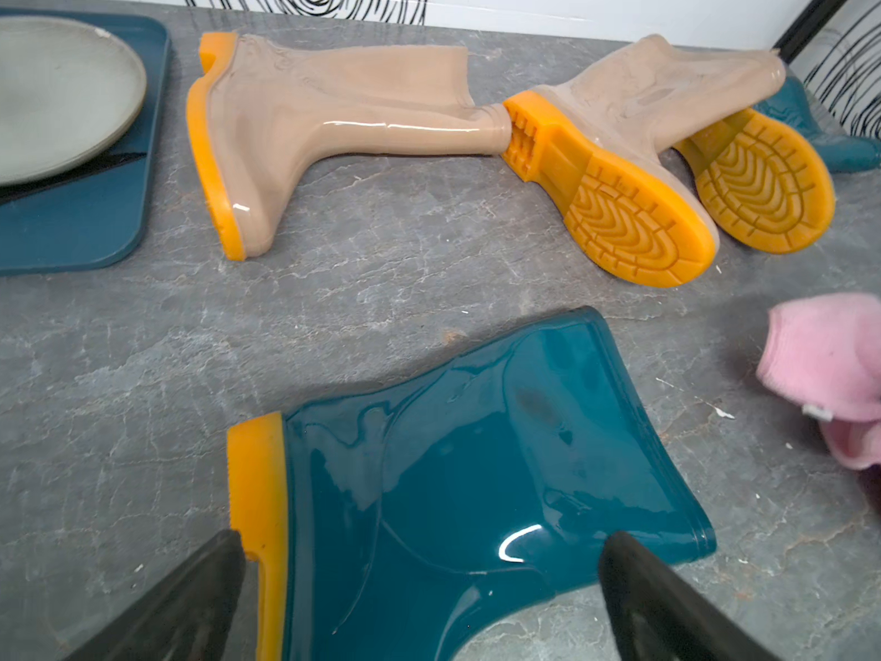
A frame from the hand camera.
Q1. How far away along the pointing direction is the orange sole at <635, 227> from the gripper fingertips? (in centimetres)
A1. Approximately 25cm

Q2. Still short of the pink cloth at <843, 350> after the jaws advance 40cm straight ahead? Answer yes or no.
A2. No

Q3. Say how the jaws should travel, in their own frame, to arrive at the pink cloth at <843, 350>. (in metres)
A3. 0.31m right, 0.05m down, 0.17m forward

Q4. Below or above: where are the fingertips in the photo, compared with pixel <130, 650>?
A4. Above

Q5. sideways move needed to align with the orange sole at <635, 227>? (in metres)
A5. 0.17m right

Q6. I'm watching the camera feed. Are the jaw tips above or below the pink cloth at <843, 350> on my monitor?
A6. Below

